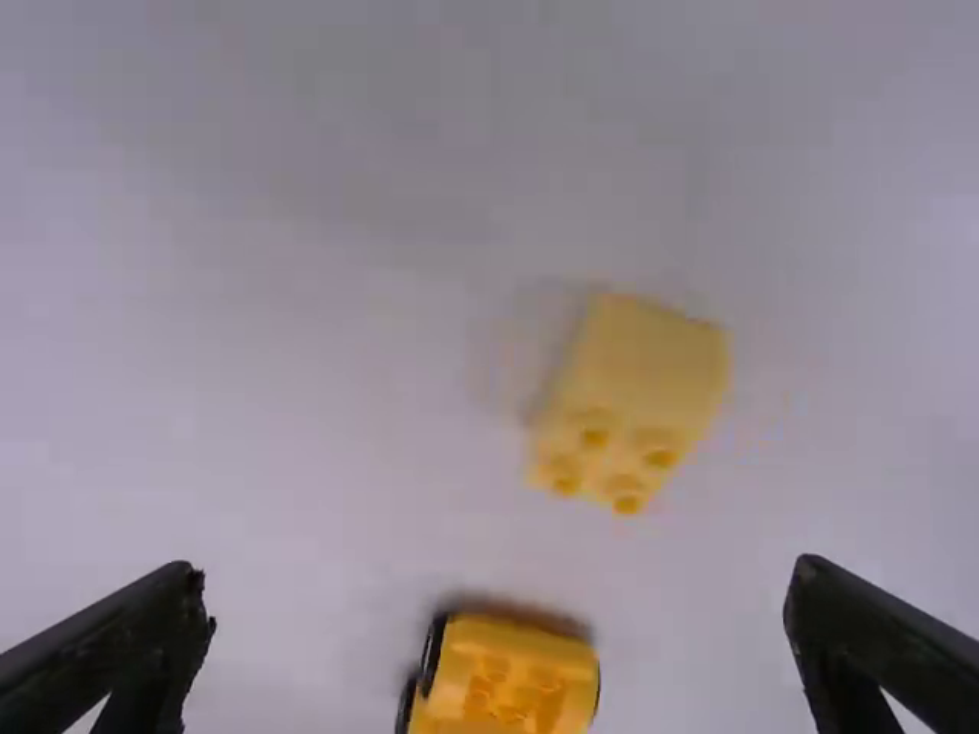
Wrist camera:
1. In the gripper's own coordinates, how far up or down is the yellow car from its approach axis?
A) 4.0 inches down
B) 4.0 inches up
A
2. What forward distance along the gripper's axis separates the fingertips from the paler yellow block at (640,383)?
A) 1.7 inches
B) 3.2 inches
A
3. How far is the yellow car from me, looking through this camera?
A) 1.1 inches
B) 7.7 inches
C) 4.0 inches
D) 2.1 inches
B
4. Horizontal alignment with the paler yellow block at (640,383) requires moving which way, left or right?
A) right
B) left
A
5. Vertical offset of the paler yellow block at (640,383) w.r.t. gripper axis, tool frame. Report lengths in inches.
0.6 inches up
